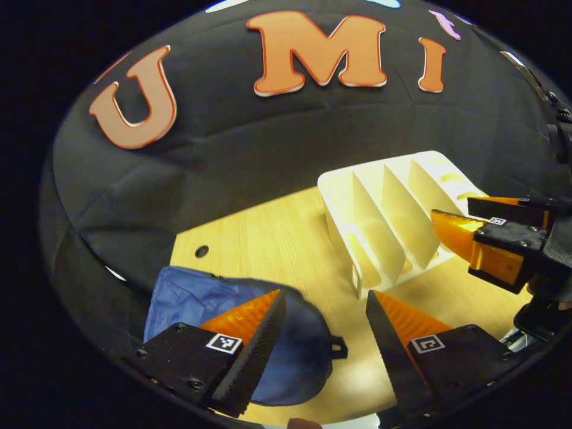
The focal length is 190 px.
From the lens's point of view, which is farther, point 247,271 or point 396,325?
point 247,271

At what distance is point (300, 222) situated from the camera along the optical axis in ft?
1.928

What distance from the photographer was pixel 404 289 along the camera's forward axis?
0.326 metres

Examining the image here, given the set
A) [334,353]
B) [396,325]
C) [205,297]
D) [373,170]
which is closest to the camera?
[396,325]

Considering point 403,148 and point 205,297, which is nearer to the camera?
point 205,297

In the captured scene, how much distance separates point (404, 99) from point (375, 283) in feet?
2.160

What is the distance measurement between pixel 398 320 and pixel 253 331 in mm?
85

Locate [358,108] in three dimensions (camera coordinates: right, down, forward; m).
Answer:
(0.201, -0.366, 0.460)

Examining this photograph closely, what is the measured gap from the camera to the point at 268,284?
1.283 feet

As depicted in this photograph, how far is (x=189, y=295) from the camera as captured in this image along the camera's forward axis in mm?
338

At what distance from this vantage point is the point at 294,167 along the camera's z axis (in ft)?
1.974

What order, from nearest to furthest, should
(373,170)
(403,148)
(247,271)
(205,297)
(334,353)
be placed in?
(334,353) < (205,297) < (373,170) < (247,271) < (403,148)

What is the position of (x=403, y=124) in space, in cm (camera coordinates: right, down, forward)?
(40.8, -38.6, 52.7)

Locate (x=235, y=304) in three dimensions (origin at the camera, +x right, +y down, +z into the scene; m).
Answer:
(-0.106, 0.195, 0.327)

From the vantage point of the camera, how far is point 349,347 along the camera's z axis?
0.270 m

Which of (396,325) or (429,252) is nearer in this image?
(396,325)

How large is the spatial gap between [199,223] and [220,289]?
0.411 metres

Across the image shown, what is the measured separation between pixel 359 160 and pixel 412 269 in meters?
0.465

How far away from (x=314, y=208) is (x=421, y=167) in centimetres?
36.6

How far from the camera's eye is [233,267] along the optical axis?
0.514 m

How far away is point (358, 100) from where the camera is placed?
17.17 inches

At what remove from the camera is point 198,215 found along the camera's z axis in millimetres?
658

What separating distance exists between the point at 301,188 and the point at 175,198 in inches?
17.72
